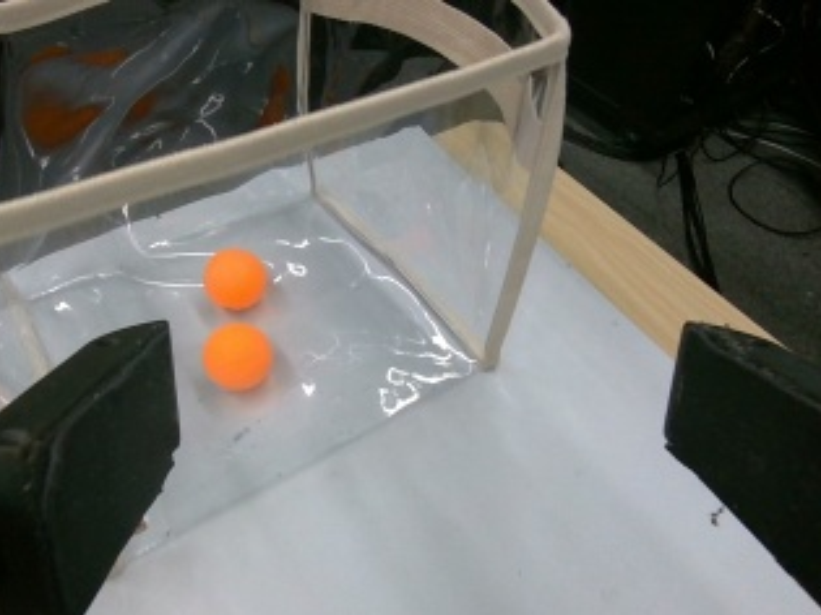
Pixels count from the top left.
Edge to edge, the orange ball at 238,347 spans 4.1 cm.
